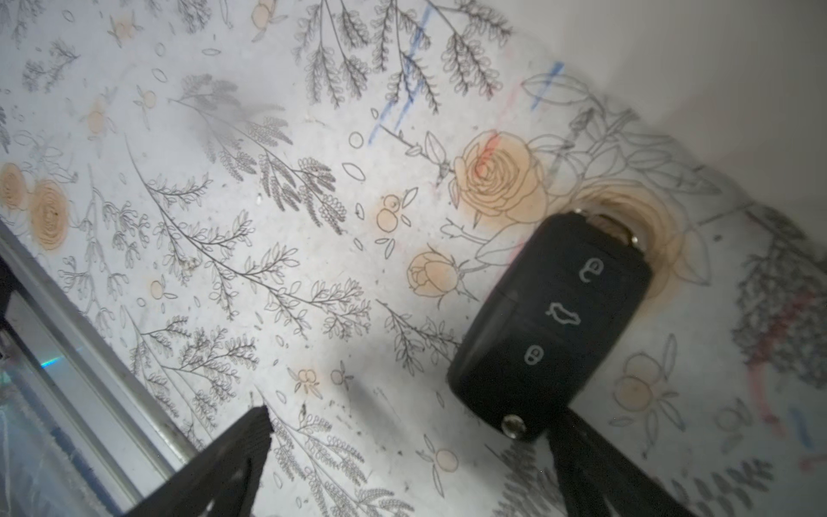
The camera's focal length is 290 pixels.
Checking alignment with the Audi fob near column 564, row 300: does the arm go left or right?
[A] right [B] left
[A]
Find the depth of the Audi fob.
[A] 12.7 cm [B] 8.2 cm
[B]
Quick one: in the hand's frame, is the Audi fob up or down from the tool line, and how far?
[A] down by 4.1 cm [B] up by 4.1 cm
[B]
